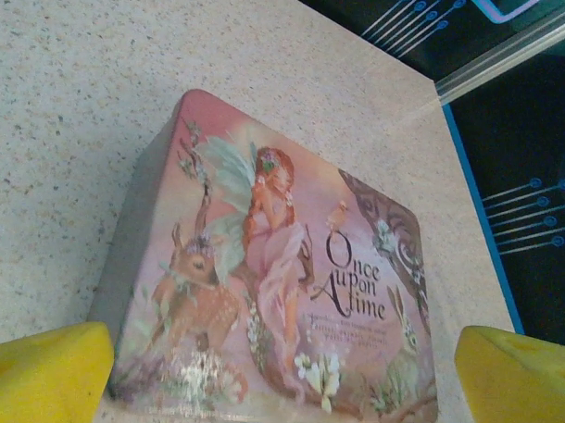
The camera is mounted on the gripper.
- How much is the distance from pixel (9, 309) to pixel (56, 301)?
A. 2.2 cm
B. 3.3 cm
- A. 2.2 cm
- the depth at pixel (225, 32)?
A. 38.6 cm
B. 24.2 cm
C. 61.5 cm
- A. 38.6 cm
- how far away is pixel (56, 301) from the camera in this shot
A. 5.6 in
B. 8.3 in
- B. 8.3 in
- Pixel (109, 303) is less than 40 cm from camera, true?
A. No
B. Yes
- B. Yes
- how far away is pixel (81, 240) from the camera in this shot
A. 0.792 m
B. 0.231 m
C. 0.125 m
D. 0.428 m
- B. 0.231 m
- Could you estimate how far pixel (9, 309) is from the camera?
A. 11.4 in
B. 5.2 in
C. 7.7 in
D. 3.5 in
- C. 7.7 in
